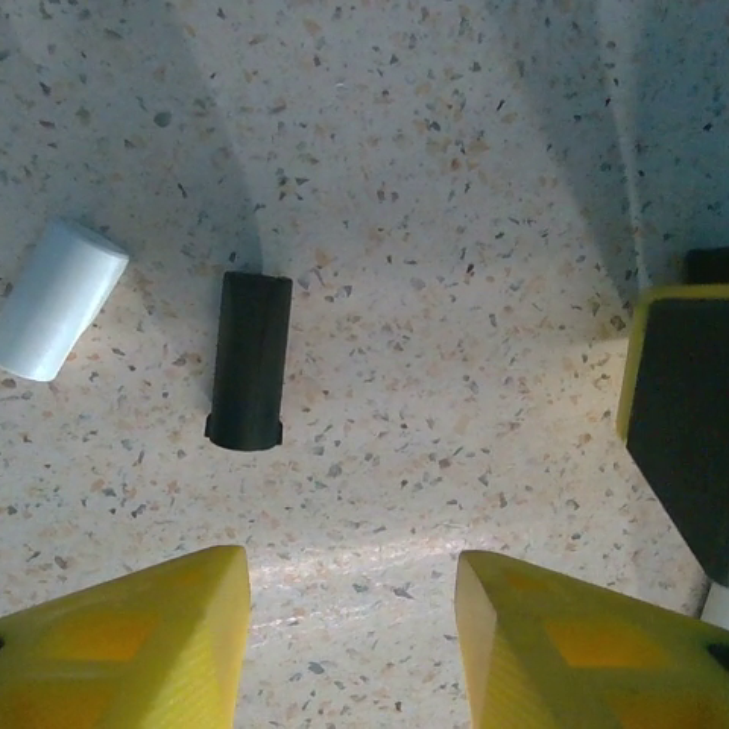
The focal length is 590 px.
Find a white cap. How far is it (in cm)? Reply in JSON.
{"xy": [75, 266], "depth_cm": 11.3}
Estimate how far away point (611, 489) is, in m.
0.167
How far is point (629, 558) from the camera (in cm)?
17.4
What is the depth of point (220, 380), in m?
0.127
